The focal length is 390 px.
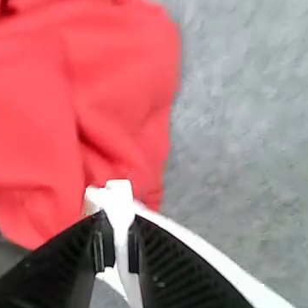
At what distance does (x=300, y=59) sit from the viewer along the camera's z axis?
0.247 m

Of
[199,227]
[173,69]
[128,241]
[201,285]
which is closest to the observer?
[201,285]

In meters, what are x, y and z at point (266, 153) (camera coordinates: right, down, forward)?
(0.070, -0.001, 0.249)

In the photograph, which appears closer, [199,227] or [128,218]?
[128,218]

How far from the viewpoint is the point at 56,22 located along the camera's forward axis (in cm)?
17.4

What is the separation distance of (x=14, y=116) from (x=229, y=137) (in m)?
0.138

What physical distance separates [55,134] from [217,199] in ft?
0.411

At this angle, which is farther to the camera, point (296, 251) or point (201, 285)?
point (296, 251)

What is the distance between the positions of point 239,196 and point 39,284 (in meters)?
0.177

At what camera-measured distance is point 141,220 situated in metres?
0.126

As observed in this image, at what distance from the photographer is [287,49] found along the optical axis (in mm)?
244

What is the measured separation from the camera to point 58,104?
0.157m

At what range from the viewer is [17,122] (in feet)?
0.489

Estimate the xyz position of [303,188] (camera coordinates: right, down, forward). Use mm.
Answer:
(96, 22, 259)

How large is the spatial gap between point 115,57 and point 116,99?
0.068 ft

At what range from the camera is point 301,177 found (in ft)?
0.845

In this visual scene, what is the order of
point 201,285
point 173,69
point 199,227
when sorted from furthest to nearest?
point 199,227 → point 173,69 → point 201,285

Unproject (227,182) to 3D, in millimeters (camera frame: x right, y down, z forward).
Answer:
(46, 18, 246)

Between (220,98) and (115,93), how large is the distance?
85mm

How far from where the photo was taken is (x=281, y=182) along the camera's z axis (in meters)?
0.255

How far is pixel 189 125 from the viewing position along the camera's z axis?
0.236 meters

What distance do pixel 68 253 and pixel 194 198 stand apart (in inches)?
5.74

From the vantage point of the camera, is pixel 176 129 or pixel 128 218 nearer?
pixel 128 218
